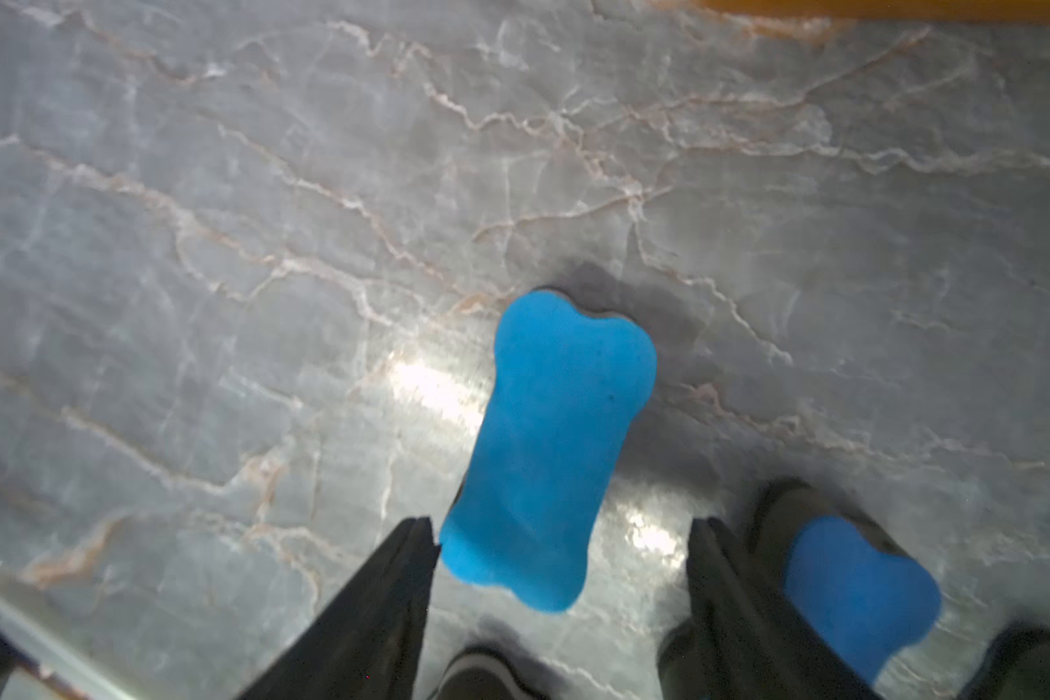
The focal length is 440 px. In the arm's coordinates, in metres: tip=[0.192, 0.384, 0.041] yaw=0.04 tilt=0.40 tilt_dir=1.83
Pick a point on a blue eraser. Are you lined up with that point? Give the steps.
Blue eraser: pixel (557, 445)
Where the gripper would land: (560, 528)
Error right in the picture ≈ -0.001 m
Error up in the picture ≈ 0.018 m
Picture right, in the arm's axes = (cos(yaw), sin(yaw)) = (cos(0.04), sin(0.04)) = (0.999, 0.040)
Picture up, in the arm's axes = (-sin(yaw), cos(yaw)) = (-0.040, 0.999)
Move = error right · picture right + error up · picture up = -0.001 · (0.999, 0.040) + 0.018 · (-0.040, 0.999) = (-0.002, 0.018) m
New position = tip + move = (0.192, 0.384) + (-0.002, 0.018) = (0.190, 0.402) m
Distance to move = √((-0.002)² + 0.018²) = 0.018 m
Lined up (within 0.02 m)? 0.018 < 0.02, so yes
